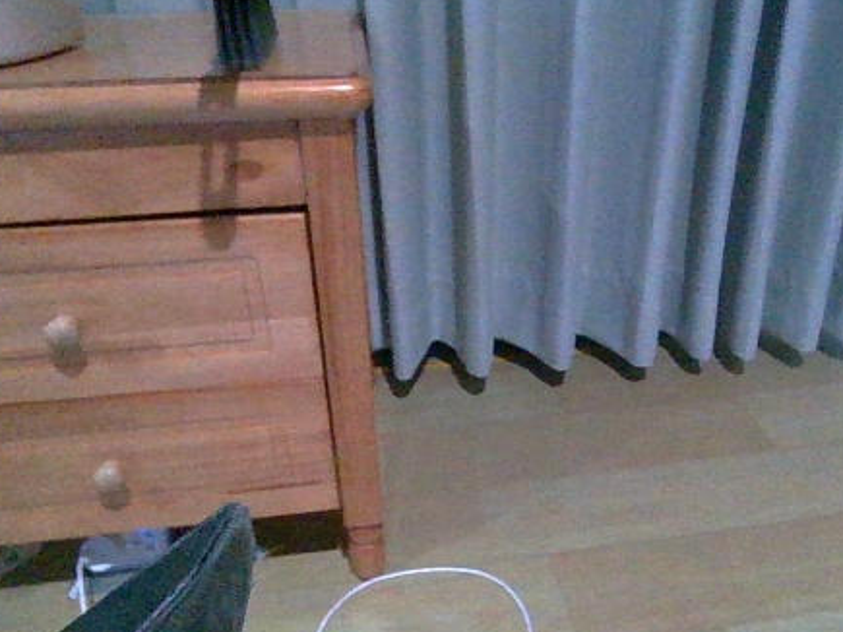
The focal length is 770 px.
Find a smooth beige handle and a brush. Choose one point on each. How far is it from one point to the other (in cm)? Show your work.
Smooth beige handle: pixel (107, 477), depth ≈ 63.5 cm
Brush: pixel (247, 30), depth ≈ 63.8 cm
Gap in the image plane ≈ 39.0 cm
Depth gap = 63.8 - 63.5 = 0.3 cm
Straight-line distance = √(gap in the image plane² + depth gap²) = √(39.0² + 0.3²) = 39.0 cm
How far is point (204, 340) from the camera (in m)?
0.61
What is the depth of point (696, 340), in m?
1.11
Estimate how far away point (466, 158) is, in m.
0.88
